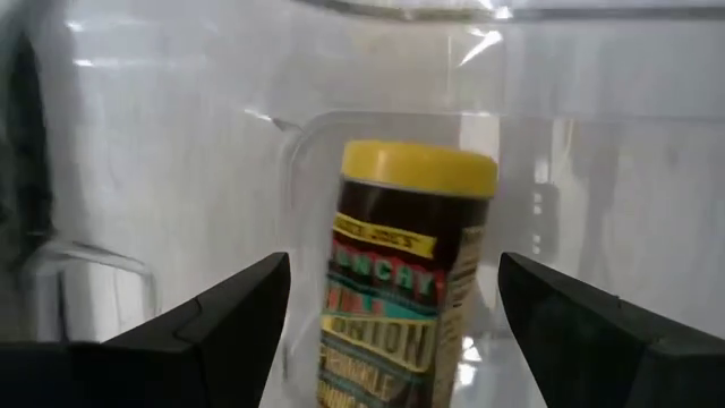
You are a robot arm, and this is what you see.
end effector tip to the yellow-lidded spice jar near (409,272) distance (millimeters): 14
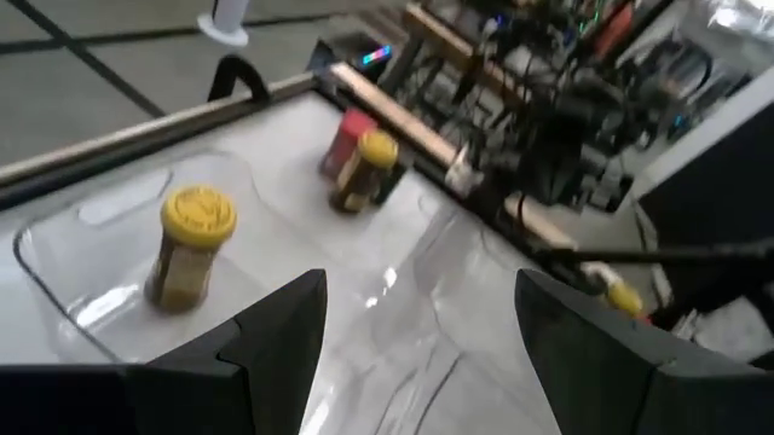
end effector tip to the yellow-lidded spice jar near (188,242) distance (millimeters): 211
